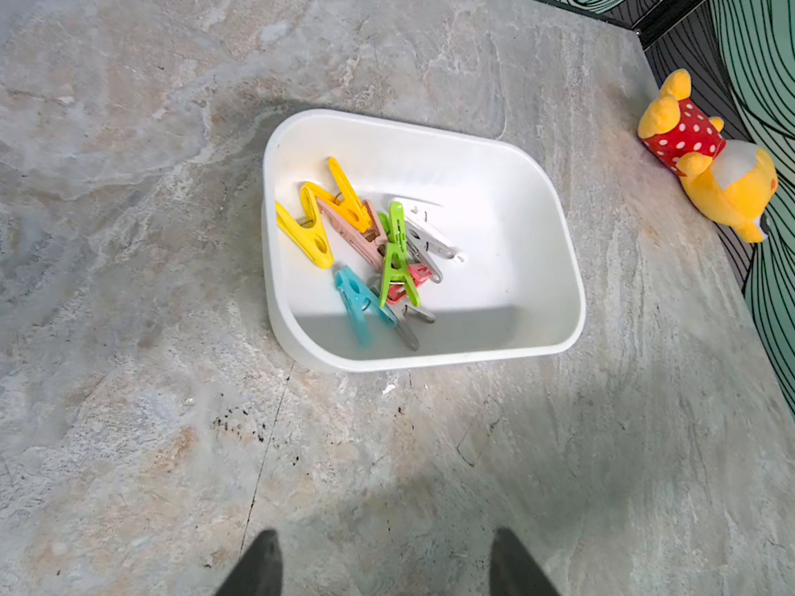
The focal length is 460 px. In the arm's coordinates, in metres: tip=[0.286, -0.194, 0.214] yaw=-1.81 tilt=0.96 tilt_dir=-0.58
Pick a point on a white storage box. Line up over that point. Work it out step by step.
White storage box: pixel (503, 301)
Spot straight below the gripper: (231, 513)
Offset right in the image ≈ 0.213 m
Offset up in the image ≈ 0.158 m
Image right, in the arm's axes = (cos(yaw), sin(yaw)) = (cos(-1.81), sin(-1.81)) = (-0.237, -0.972)
Image up, in the arm's axes = (-sin(yaw), cos(yaw)) = (0.972, -0.237)
Move = offset right × image right + offset up × image up = 0.213 × (-0.237, -0.972) + 0.158 × (0.972, -0.237) = (0.103, -0.244) m
Target = tip + move = (0.286, -0.194) + (0.103, -0.244) = (0.389, -0.438) m
Length of the move = √(0.103² + (-0.244)²) = 0.265 m
Lined up to begin with (within 0.02 m)? 0.265 ≥ 0.02, so no
